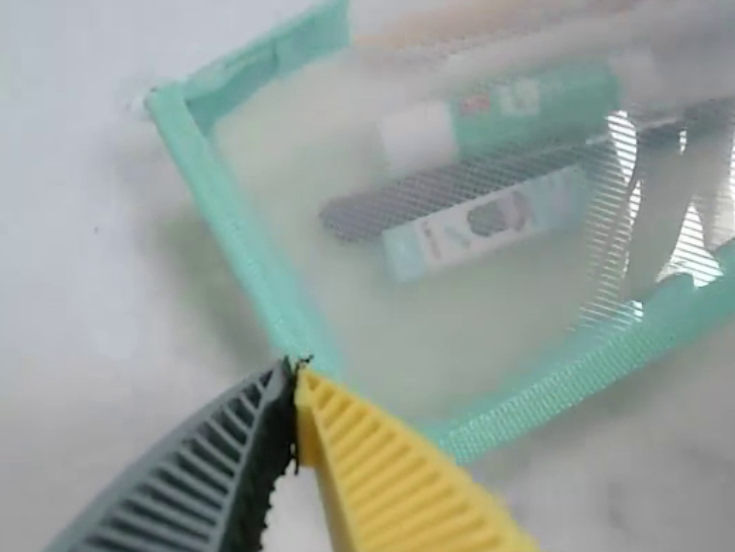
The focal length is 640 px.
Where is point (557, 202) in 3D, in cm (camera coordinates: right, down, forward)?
(6.1, -2.3, 20.6)

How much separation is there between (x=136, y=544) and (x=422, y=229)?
0.144m

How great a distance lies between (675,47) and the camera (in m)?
0.217

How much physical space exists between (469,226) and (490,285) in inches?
0.80

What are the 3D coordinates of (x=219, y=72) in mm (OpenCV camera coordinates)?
(-53, -73, 227)

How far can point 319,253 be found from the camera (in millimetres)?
212

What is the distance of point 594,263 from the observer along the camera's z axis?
20.1cm

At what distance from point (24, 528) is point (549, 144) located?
0.208 meters

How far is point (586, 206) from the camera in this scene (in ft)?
0.674

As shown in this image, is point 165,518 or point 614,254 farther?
point 614,254

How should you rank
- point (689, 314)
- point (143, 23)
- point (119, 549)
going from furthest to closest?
point (143, 23) > point (689, 314) > point (119, 549)

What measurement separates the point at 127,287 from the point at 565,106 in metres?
0.159

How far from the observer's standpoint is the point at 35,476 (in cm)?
20.2

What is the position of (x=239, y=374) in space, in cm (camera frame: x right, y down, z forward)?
(-4.2, 3.2, 20.4)

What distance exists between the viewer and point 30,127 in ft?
0.775

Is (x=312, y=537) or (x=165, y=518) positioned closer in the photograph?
(x=165, y=518)

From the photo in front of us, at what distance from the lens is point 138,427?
0.665 feet

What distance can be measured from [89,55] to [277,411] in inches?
7.42

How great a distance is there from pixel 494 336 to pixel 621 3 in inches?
4.89

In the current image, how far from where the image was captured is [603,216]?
0.204 m

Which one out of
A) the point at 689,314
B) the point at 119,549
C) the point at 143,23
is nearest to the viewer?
the point at 119,549

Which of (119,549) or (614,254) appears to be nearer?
(119,549)

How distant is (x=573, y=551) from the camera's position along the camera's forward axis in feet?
0.594
